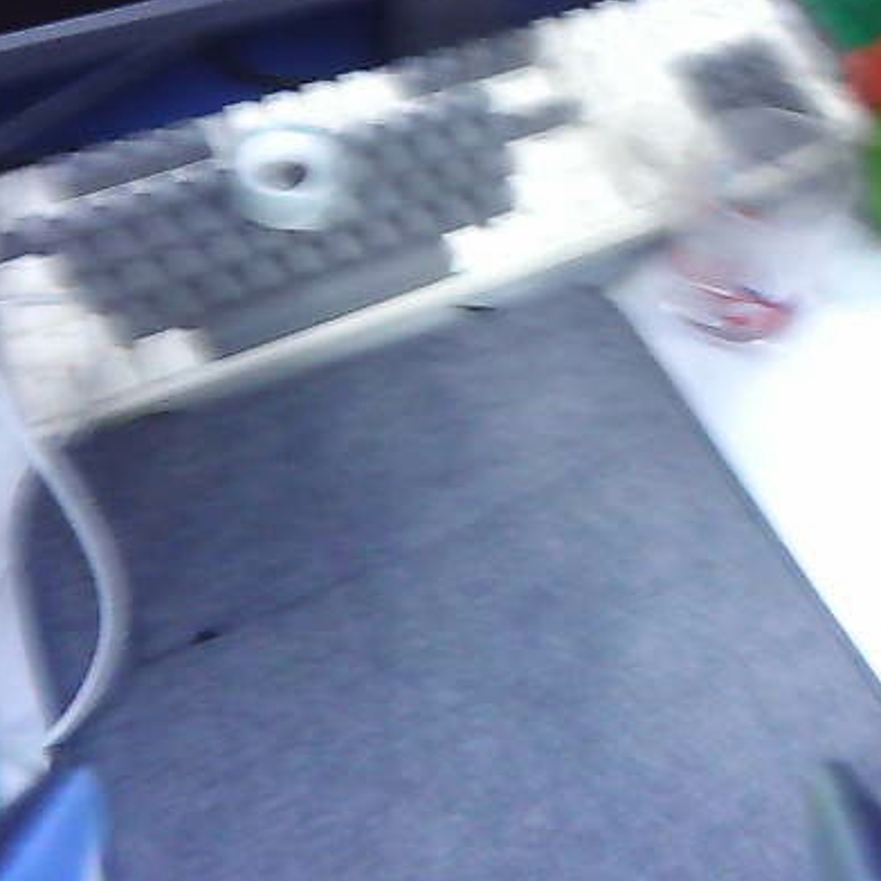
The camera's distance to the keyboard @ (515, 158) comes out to 0.504 meters.
